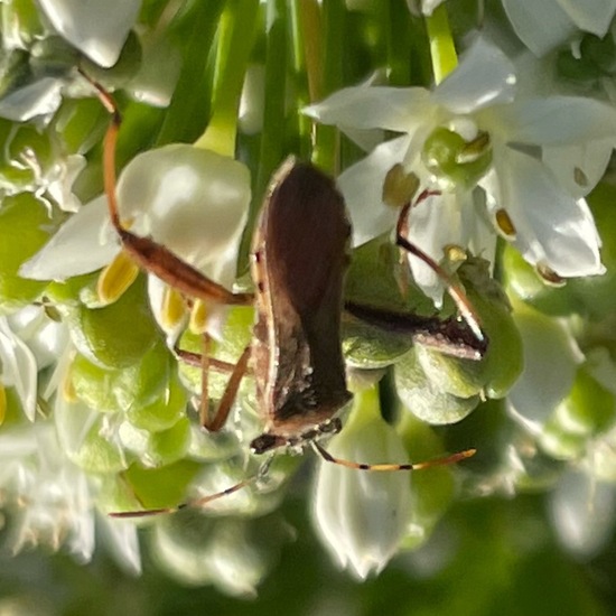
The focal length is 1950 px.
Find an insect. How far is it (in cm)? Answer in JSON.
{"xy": [288, 311], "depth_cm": 8.5}
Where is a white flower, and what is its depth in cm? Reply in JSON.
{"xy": [159, 212], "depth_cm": 8.3}
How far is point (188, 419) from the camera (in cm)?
9.5
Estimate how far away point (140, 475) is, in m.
0.101
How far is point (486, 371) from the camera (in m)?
0.089
